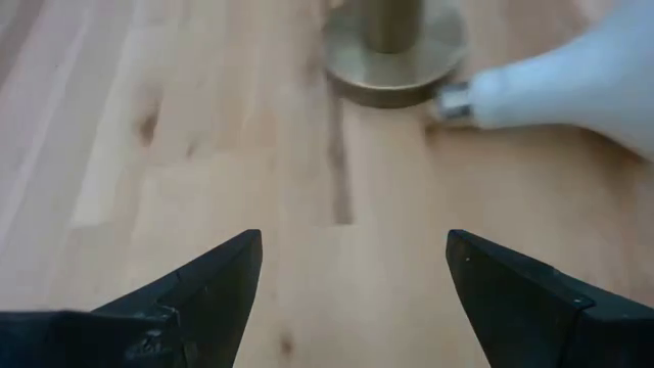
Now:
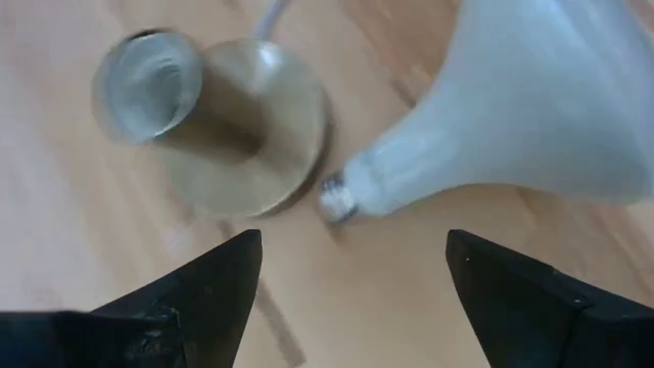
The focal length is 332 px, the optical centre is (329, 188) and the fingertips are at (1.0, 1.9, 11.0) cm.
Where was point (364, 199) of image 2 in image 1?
[479, 108]
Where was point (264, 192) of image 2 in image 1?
[387, 76]
